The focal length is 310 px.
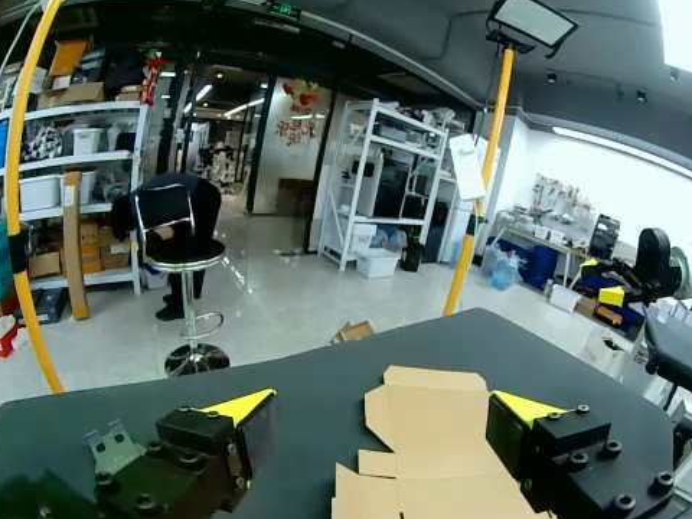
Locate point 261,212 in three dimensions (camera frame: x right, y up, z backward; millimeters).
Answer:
(-1217, 681, -4240)

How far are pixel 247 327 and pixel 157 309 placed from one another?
2.367 feet

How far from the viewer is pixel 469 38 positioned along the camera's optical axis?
296.5cm

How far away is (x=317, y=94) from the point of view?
3.20m

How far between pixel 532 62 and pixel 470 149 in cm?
391.6

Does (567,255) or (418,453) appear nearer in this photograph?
(418,453)

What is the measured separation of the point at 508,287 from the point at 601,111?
309.0cm

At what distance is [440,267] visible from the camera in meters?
3.96

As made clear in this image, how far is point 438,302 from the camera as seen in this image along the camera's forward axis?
9.271ft

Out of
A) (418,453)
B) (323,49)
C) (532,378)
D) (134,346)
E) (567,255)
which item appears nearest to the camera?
(418,453)

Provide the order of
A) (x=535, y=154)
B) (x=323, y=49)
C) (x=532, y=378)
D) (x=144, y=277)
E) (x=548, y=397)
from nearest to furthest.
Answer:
(x=548, y=397), (x=532, y=378), (x=144, y=277), (x=323, y=49), (x=535, y=154)

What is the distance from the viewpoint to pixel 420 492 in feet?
0.85

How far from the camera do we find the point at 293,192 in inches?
154.28

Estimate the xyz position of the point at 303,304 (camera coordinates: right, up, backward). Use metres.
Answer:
(-0.340, -0.353, -2.377)

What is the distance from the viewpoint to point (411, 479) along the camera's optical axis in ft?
0.91

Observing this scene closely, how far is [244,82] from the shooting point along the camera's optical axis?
3.35m

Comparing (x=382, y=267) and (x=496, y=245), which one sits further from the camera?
(x=496, y=245)

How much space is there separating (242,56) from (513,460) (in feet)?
12.52

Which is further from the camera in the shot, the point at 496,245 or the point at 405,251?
the point at 496,245

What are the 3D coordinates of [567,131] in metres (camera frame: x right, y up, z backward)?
(3.360, 2.130, -3.550)

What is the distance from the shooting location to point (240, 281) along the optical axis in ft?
8.48

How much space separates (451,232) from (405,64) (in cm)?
240.6

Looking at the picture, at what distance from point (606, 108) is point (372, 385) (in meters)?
4.94
